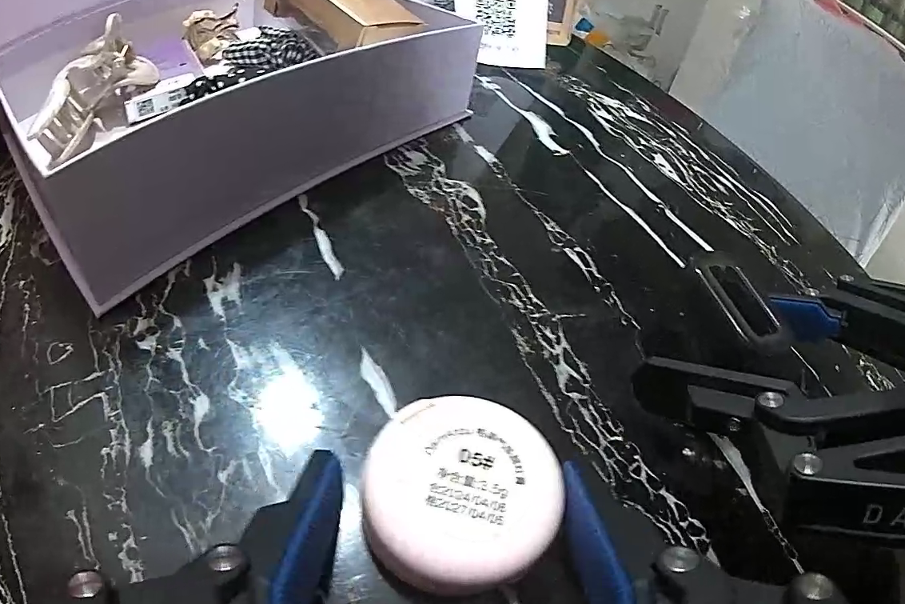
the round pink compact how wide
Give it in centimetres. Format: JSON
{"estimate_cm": 4.5}

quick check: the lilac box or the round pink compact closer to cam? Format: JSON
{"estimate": "round pink compact"}

